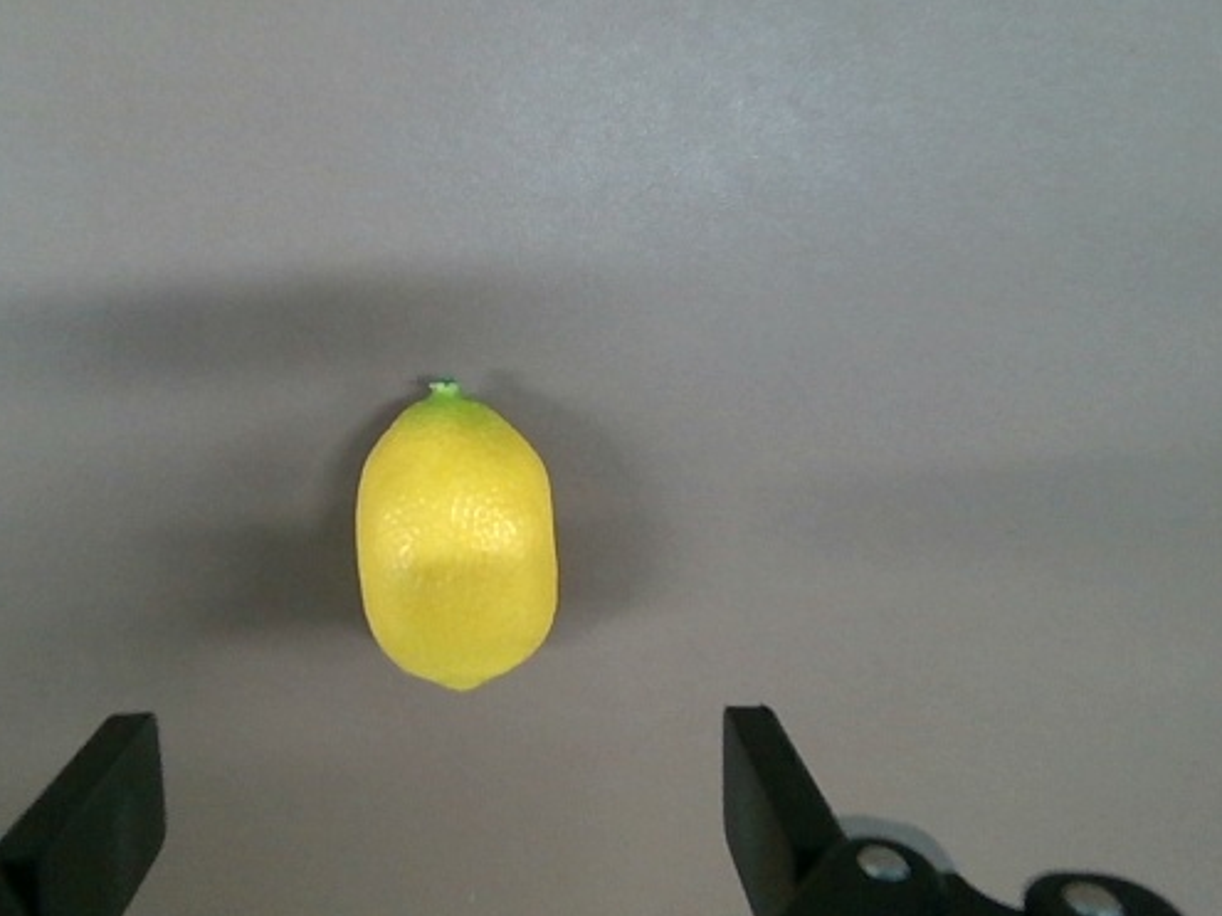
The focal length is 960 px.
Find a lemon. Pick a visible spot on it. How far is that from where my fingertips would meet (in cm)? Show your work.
Where the fingertips would meet: at (444, 722), depth ≈ 16.4 cm
Lemon: at (457, 541), depth ≈ 26.5 cm
Ahead = object depth − fingertip depth = 26.5 − 16.4 = 10.1 cm
Right of the fingertips ≈ -0.3 cm
Down from the fingertips ≈ -1.3 cm
Total distance = √(ahead² + right² + down²) = √(10.1² + (-0.3)² + (-1.3)²) = 10.2 cm
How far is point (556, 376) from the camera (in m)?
0.31
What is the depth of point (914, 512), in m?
0.32
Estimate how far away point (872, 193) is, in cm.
30.1
